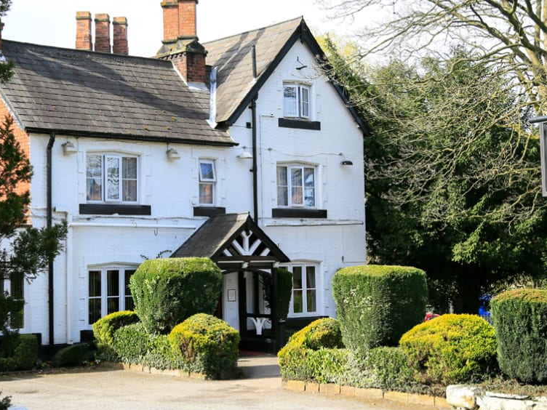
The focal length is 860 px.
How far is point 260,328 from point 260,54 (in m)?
8.94

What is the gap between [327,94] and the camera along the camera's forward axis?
95.5ft

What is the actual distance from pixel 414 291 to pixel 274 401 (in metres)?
3.27

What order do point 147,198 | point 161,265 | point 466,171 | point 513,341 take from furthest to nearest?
point 466,171 → point 147,198 → point 161,265 → point 513,341

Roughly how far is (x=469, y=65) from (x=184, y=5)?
9620 mm

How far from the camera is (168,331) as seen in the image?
2075cm

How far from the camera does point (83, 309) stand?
2317 cm

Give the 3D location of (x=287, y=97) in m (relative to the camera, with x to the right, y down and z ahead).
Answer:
(0.46, -3.51, 28.16)

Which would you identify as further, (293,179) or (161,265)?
(293,179)

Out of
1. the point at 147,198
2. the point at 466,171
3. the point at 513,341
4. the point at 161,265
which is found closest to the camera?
the point at 513,341

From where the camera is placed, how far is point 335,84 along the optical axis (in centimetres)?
2910

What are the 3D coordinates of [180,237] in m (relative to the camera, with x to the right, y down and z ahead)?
(-2.76, 0.95, 25.21)

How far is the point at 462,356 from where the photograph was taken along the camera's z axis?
1451cm

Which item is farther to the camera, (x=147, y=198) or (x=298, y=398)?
(x=147, y=198)

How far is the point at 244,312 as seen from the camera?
2654cm

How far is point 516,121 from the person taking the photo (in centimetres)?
2303

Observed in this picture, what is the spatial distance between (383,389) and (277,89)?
14.2 metres

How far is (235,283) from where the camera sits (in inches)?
1039

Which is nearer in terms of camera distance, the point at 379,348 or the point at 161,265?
the point at 379,348

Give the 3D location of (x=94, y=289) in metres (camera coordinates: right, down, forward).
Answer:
(-4.97, 2.35, 23.58)

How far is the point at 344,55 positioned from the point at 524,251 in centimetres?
2202

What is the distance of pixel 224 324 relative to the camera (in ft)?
64.3

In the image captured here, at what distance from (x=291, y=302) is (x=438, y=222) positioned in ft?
20.1
